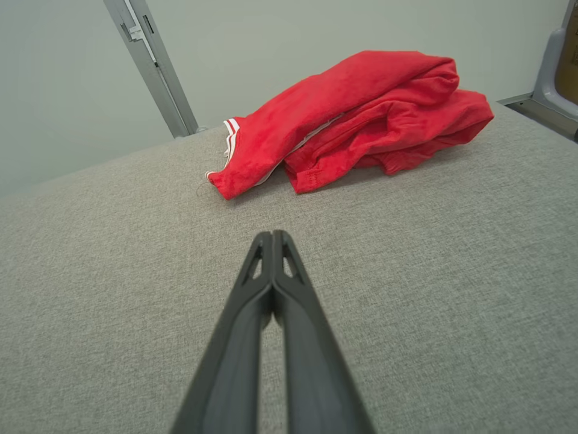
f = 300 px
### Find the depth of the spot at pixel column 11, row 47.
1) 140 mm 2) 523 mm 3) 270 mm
2

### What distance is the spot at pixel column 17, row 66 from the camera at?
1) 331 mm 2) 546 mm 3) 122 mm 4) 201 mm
2

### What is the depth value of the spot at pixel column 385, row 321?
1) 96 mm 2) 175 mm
2

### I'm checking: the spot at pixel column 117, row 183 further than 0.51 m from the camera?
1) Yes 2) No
2

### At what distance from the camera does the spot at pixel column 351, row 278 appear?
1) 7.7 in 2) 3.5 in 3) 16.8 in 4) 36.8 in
1

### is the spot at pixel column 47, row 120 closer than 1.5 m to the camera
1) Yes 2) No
1

